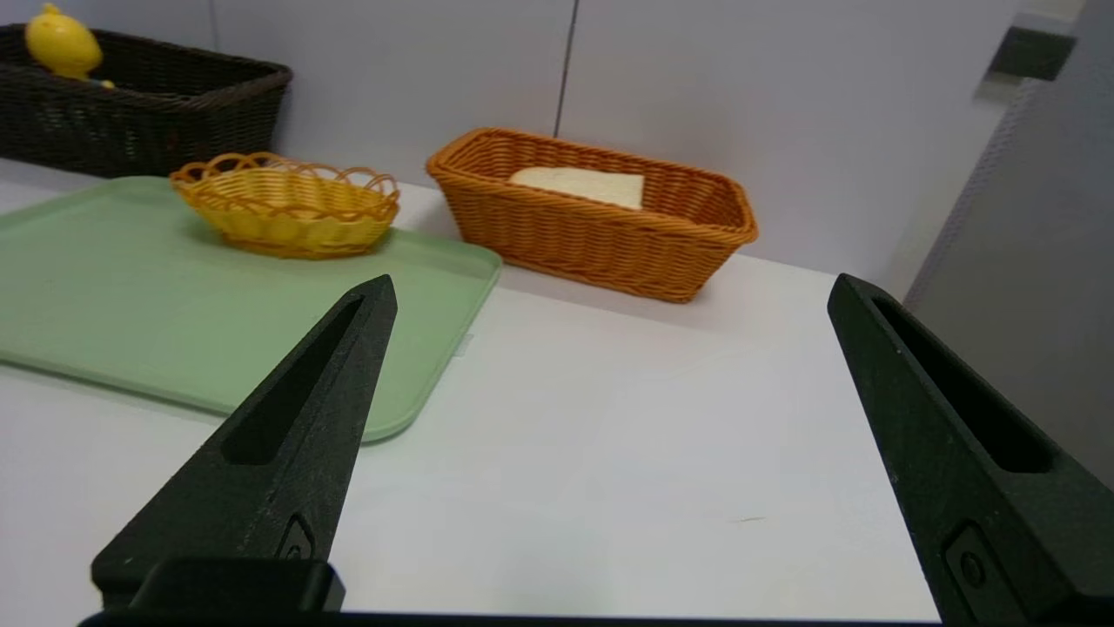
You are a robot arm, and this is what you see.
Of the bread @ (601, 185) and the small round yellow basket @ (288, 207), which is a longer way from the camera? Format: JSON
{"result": "bread"}

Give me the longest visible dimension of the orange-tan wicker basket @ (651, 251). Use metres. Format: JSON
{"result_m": 0.253}

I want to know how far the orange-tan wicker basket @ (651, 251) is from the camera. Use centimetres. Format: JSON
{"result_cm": 48.0}

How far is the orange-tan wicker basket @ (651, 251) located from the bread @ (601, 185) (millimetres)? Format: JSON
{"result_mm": 121}

